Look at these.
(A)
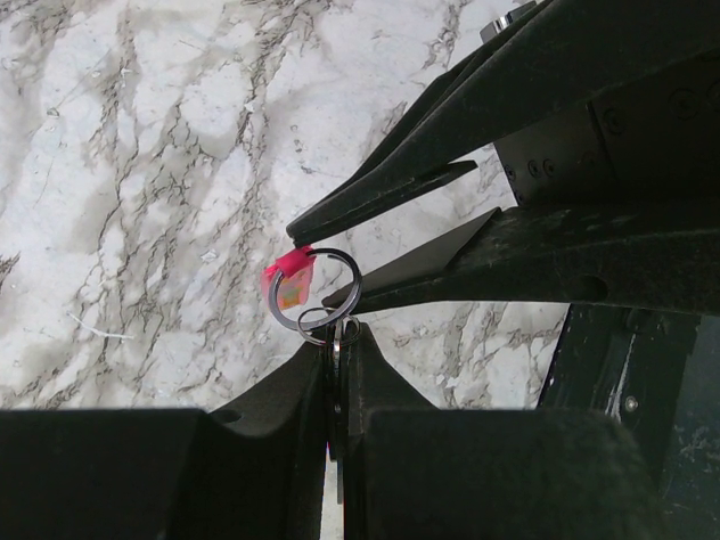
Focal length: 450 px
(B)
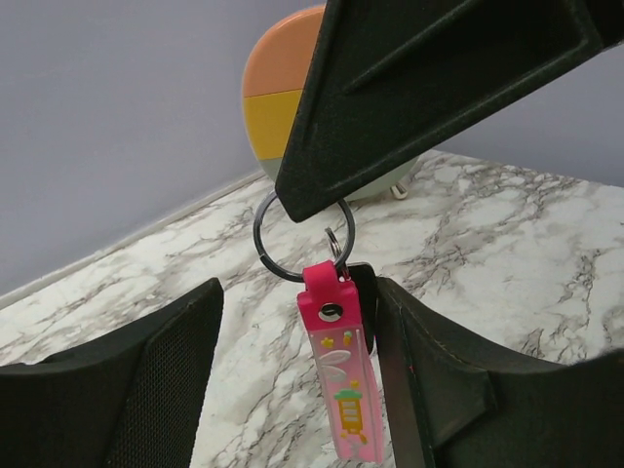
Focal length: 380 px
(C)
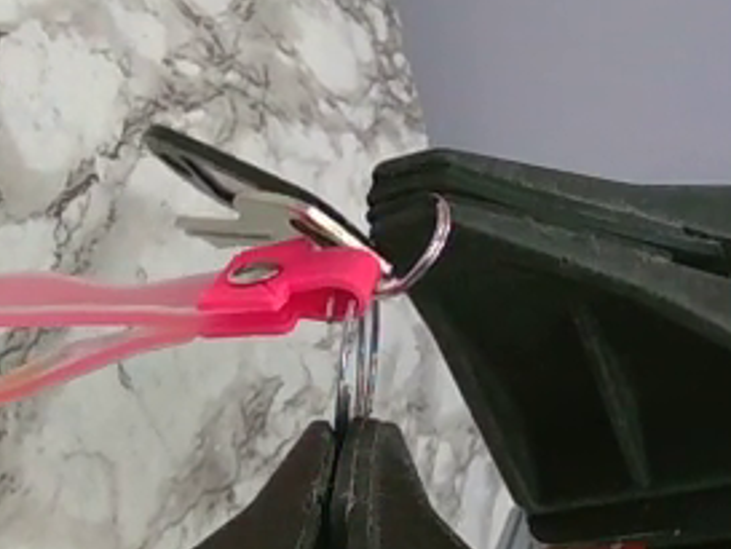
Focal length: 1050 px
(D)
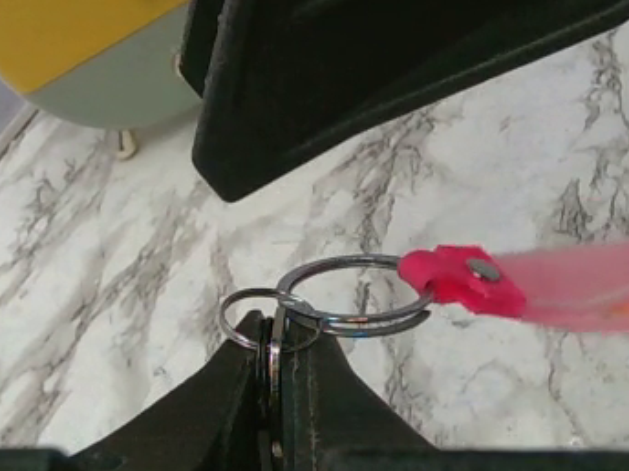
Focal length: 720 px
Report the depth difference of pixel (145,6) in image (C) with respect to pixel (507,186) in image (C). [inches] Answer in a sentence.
The range offset of pixel (145,6) in image (C) beyond pixel (507,186) in image (C) is 8.6 inches.
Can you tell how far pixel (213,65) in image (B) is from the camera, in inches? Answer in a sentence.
The distance between the camera and pixel (213,65) in image (B) comes out to 23.9 inches.
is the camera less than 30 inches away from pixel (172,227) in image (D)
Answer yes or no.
Yes
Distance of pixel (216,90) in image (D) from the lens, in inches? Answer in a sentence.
Looking through the camera, pixel (216,90) in image (D) is about 4.8 inches away.
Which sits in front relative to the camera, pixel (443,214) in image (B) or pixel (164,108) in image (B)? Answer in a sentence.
Out of pixel (443,214) in image (B) and pixel (164,108) in image (B), closest to the camera is pixel (443,214) in image (B).
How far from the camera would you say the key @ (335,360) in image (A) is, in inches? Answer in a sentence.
The depth of the key @ (335,360) in image (A) is 4.2 inches.
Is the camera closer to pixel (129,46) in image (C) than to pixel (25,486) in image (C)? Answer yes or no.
No
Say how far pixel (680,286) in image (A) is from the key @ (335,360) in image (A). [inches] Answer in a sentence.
The key @ (335,360) in image (A) lies at a distance from pixel (680,286) in image (A) of about 3.0 inches.
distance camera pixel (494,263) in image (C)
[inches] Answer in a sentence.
Relative to the camera, pixel (494,263) in image (C) sits at a depth of 6.1 inches.
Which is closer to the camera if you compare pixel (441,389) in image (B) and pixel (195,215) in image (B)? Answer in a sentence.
For pixel (441,389) in image (B) versus pixel (195,215) in image (B), closer to the camera is pixel (441,389) in image (B).
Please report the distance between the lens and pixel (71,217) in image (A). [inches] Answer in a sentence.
The camera is separated from pixel (71,217) in image (A) by 11.6 inches.
